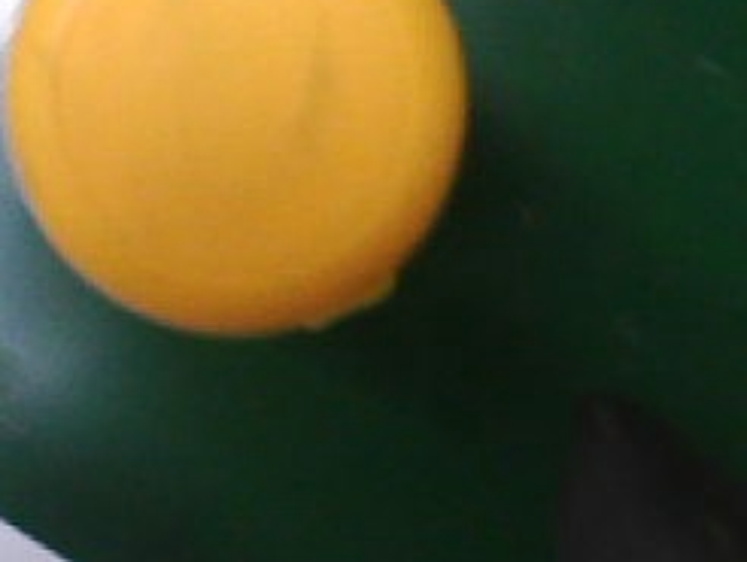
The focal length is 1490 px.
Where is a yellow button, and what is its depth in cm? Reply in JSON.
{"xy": [235, 59], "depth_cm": 12.3}
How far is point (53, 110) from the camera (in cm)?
12.6
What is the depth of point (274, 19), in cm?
12.3
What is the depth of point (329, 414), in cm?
19.3
